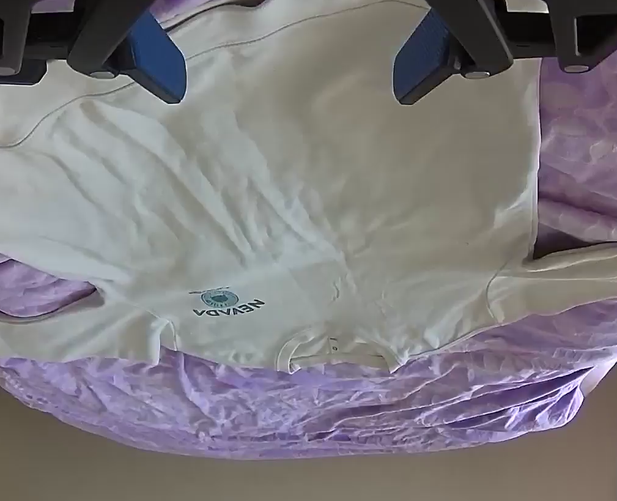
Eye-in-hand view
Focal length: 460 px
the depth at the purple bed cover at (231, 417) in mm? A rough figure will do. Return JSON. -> {"answer_mm": 1022}
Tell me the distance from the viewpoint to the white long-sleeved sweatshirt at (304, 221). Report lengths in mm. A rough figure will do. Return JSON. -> {"answer_mm": 411}
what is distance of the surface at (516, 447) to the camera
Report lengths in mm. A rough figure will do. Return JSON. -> {"answer_mm": 1772}
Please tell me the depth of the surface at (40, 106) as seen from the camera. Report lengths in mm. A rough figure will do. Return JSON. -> {"answer_mm": 228}
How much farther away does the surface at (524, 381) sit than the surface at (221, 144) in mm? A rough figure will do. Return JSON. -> {"answer_mm": 393}
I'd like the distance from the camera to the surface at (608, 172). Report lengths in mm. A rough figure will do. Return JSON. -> {"answer_mm": 283}
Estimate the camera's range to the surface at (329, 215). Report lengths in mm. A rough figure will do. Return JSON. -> {"answer_mm": 402}
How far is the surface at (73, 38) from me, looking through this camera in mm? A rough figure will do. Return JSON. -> {"answer_mm": 76}
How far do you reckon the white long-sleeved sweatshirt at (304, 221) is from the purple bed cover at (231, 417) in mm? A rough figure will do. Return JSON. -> {"answer_mm": 765}
